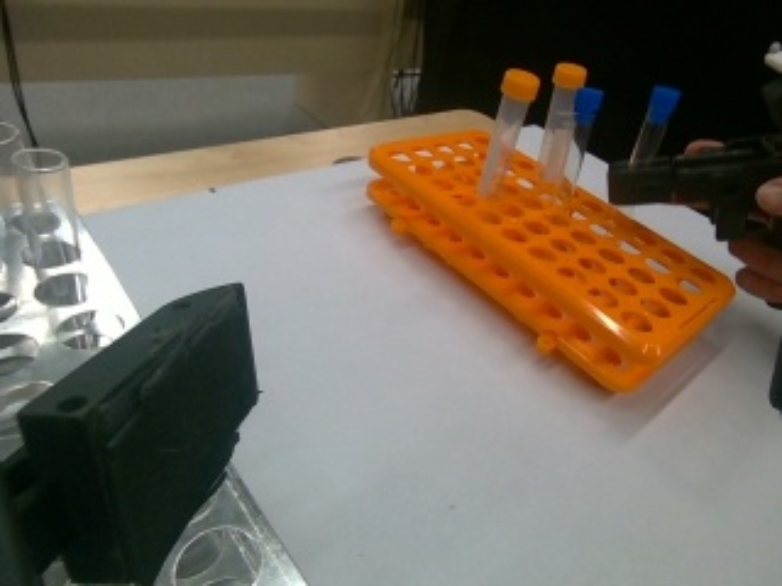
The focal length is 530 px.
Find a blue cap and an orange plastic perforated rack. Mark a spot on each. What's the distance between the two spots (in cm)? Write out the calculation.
Blue cap: at (661, 108), depth ≈ 32.4 cm
Orange plastic perforated rack: at (614, 294), depth ≈ 29.9 cm
Gap across the image ≈ 11.9 cm
Depth gap = 32.4 - 29.9 = 2.5 cm
Straight-line distance = sqrt(gap across the image^2 + depth gap^2) = sqrt(11.9^2 + 2.5^2) = 12.2 cm
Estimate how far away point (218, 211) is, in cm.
36.4
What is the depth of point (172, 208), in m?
0.354
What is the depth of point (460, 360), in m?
0.302
